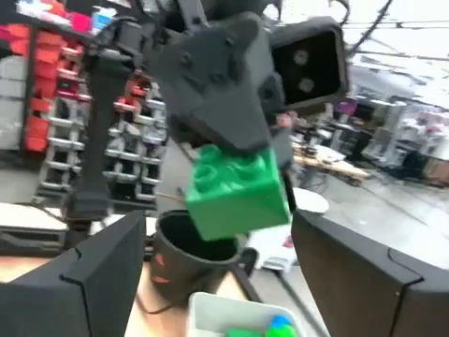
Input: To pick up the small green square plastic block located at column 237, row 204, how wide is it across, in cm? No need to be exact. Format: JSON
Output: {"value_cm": 3}
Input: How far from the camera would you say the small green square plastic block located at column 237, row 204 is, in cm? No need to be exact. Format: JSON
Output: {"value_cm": 10}
